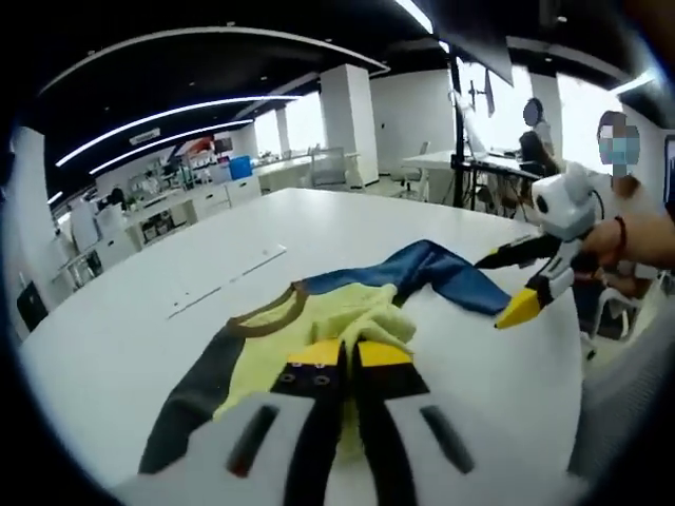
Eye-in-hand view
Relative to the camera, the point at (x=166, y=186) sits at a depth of 13 feet.
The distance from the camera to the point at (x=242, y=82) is 11 feet.
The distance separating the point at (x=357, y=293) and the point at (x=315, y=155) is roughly 10 feet.
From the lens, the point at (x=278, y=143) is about 20 feet away.
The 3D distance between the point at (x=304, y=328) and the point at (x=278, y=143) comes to 23 feet.
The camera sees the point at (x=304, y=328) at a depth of 1 foot.
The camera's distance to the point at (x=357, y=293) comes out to 1 foot.
